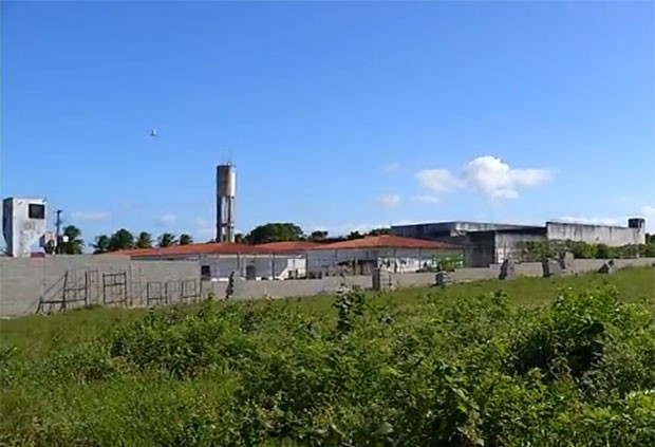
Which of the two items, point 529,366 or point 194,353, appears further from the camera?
point 194,353

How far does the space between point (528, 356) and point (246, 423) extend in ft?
8.11

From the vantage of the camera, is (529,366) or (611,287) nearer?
(529,366)

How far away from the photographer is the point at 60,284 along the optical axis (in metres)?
23.4

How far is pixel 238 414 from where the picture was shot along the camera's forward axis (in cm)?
493

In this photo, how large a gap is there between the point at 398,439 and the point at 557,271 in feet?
90.3

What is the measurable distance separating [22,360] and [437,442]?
5.79 meters

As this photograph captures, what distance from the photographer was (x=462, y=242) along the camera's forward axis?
4653 centimetres

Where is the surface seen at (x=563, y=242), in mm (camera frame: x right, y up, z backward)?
(13386, -1078, -45281)

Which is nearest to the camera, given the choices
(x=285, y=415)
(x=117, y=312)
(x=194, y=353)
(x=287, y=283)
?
(x=285, y=415)

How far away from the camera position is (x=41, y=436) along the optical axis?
16.9ft

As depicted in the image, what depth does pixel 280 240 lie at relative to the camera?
188 ft

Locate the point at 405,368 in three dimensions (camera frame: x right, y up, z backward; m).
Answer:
(0.50, -0.93, -5.12)

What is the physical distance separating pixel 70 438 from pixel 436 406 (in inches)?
97.8

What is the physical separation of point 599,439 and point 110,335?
7.03 metres

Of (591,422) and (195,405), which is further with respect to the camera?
(195,405)

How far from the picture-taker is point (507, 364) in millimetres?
5855

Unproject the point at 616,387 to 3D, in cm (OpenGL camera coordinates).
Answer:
(181, -102, -499)

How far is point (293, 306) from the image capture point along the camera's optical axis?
15.8 meters

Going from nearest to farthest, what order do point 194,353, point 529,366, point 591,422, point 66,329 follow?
point 591,422, point 529,366, point 194,353, point 66,329

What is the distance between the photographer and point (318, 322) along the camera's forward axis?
999cm

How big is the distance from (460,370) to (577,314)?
2.14 meters

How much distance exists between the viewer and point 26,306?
2230cm
